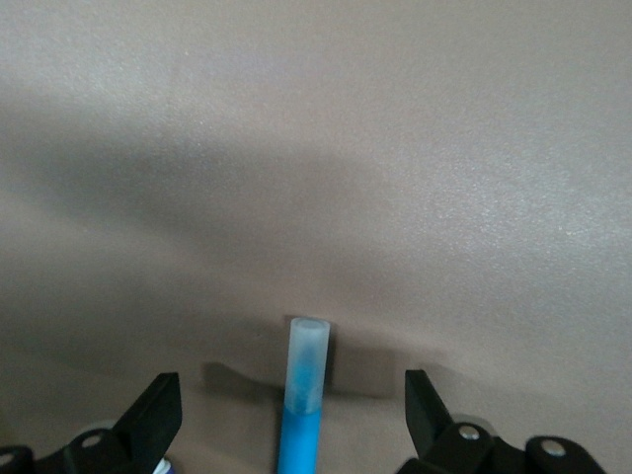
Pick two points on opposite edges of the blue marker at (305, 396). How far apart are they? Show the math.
Real size: about 1.4 cm
Opposite edges: (284, 395), (320, 398)
Size in pixels = sqrt((320 - 284)^2 + (398 - 395)^2) = 36 px
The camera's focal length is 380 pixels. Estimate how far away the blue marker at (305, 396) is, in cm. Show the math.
Distance = focal length * real size / size in pixels = 380 * 1.4 / 36 = 14.8 cm
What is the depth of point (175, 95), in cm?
14.8
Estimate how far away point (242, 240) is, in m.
0.153
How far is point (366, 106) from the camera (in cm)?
14.3
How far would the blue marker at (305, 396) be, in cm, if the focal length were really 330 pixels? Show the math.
Distance = focal length * real size / size in pixels = 330 * 1.4 / 36 = 12.8 cm
